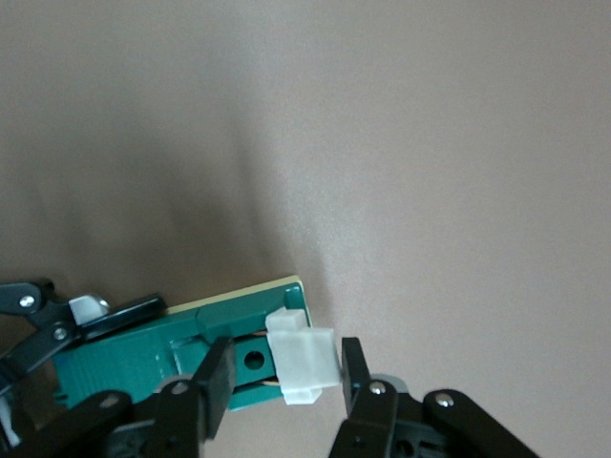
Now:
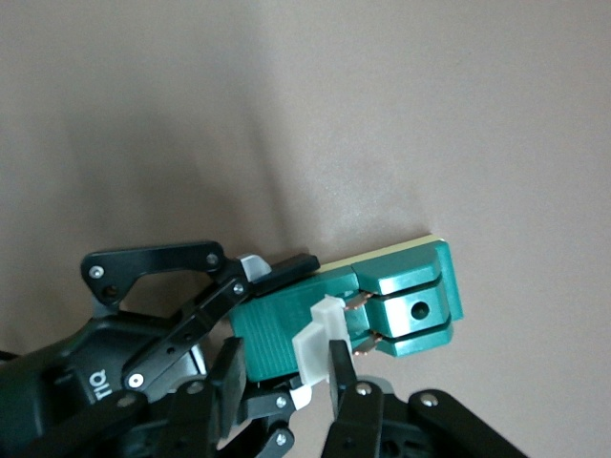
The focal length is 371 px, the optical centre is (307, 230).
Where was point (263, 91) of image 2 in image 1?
[117, 123]
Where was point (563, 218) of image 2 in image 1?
[432, 260]
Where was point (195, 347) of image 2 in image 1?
[2, 401]
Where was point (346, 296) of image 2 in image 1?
[183, 342]
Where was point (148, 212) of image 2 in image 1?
out of view
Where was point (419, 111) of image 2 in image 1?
[282, 150]
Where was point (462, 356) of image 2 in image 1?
[332, 403]
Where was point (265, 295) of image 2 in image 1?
[97, 340]
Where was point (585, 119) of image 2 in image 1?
[449, 164]
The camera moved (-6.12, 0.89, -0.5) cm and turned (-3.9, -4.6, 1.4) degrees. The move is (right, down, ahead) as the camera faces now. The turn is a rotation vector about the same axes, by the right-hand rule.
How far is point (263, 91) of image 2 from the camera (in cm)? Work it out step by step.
Same point in image 1: (117, 123)
Lens distortion: small
Corrected for the turn = (117, 123) rotated by (3.9, 4.6, -1.4) degrees = (147, 104)
Parallax in x = 147 - 263 = -116 px
Pixels from centre = 147 - 307 = -160 px
Depth = (focal length * move right - pixels from centre * move ahead) / parallax = (371 * (-6.12) - (-160) * (-0.5)) / (-116) = (-2270.52 - 80) / (-116) = -2350.52 / (-116) = 20.3 cm
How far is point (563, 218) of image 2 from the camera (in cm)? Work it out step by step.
Same point in image 1: (432, 260)
Lens distortion: small
Corrected for the turn = (432, 260) rotated by (3.9, 4.6, -1.4) degrees = (466, 232)
Parallax in x = 466 - 563 = -97 px
Pixels from centre = 466 - 307 = 159 px
Depth = (focal length * move right - pixels from centre * move ahead) / parallax = (371 * (-6.12) - 159 * (-0.5)) / (-97) = (-2270.52 - (-79.5)) / (-97) = -2191.02 / (-97) = 22.6 cm
